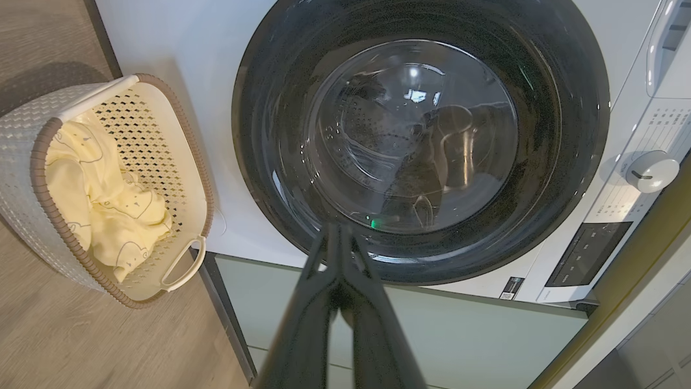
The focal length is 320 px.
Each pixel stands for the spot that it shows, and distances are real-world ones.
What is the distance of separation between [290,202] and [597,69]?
434mm

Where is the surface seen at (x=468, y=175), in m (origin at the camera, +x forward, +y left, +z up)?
(0.478, -0.183, 0.028)

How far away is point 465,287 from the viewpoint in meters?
0.601

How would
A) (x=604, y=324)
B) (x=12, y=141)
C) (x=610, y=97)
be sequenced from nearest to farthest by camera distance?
(x=12, y=141) < (x=610, y=97) < (x=604, y=324)

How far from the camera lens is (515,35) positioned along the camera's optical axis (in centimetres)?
34.4

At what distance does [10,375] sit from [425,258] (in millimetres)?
617

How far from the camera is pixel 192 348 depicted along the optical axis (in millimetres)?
836

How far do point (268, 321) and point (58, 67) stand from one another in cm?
70.1

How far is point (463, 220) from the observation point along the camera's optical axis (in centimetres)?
50.9

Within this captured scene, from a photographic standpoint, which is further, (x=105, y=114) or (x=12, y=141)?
(x=105, y=114)

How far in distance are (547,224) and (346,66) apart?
1.157 feet

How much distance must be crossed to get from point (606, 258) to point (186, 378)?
0.965 meters

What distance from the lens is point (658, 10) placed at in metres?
0.312

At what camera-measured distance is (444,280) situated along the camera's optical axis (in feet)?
1.773

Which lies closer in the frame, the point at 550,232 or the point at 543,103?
the point at 543,103

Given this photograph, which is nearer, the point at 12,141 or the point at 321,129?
the point at 12,141

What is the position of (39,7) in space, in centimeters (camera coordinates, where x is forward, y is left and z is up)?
(39.0, 40.7, 24.9)

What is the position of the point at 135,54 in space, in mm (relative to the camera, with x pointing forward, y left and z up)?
(469, 319, 212)

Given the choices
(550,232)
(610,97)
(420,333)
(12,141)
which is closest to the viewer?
(12,141)

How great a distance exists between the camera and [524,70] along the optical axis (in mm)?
370

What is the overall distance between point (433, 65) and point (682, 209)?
0.390 meters

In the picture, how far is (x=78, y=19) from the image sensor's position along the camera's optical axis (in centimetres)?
44.3

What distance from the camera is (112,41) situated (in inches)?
18.33
